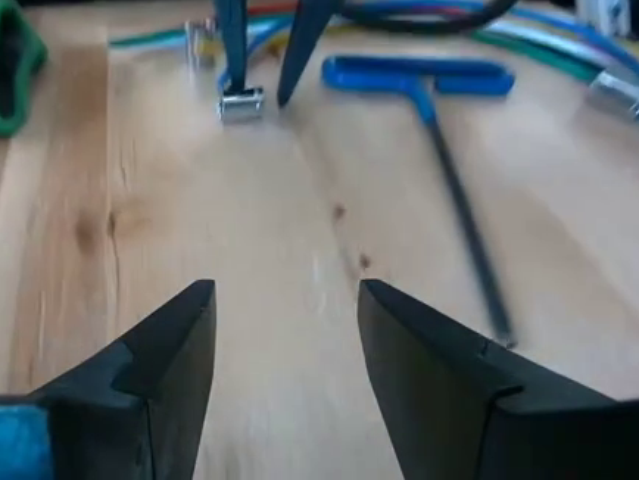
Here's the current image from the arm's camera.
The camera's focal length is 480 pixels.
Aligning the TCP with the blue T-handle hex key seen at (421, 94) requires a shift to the right.
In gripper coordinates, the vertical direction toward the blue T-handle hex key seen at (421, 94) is up.
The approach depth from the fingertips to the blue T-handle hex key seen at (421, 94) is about 154 mm.
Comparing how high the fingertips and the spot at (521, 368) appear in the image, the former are higher.
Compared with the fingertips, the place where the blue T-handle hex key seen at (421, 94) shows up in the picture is higher.
